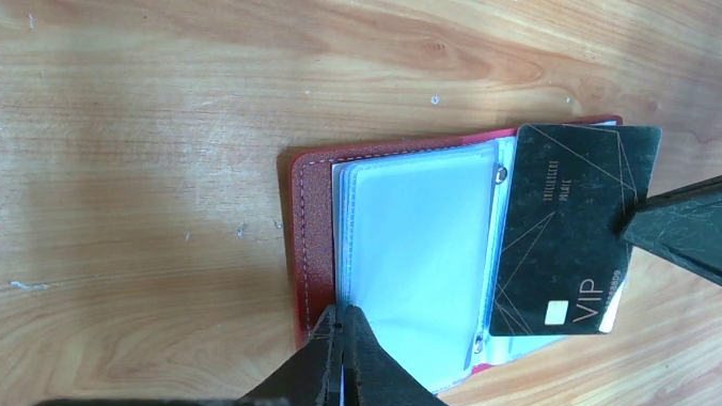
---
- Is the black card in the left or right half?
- Right
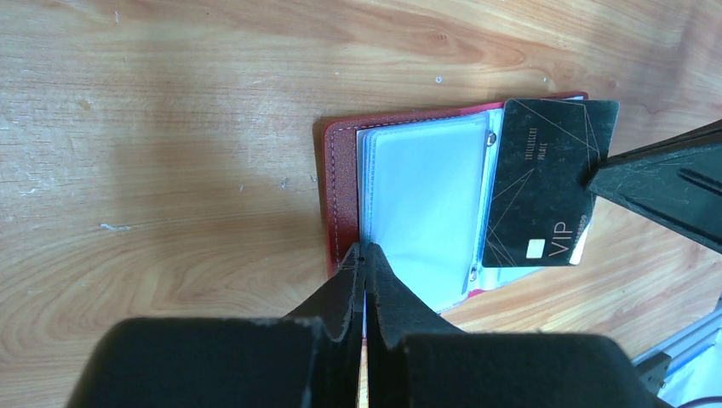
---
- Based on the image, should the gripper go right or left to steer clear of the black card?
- Left
